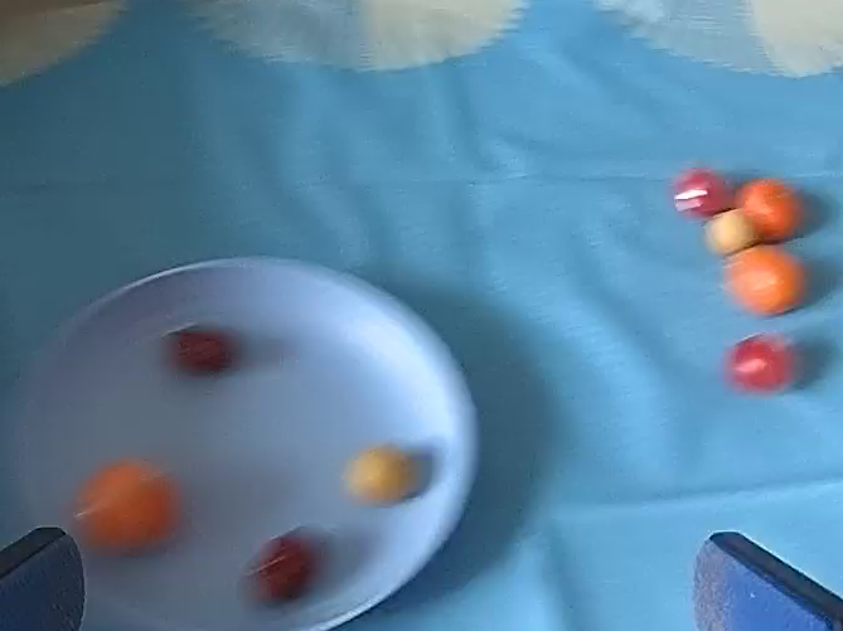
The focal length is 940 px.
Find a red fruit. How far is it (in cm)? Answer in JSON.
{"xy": [284, 572], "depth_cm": 36.6}
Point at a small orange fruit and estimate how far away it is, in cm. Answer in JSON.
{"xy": [130, 504], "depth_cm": 36.5}
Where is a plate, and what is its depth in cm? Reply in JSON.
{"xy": [340, 367], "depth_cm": 44.8}
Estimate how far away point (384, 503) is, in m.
0.40
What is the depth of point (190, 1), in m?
0.66
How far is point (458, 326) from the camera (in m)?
0.48
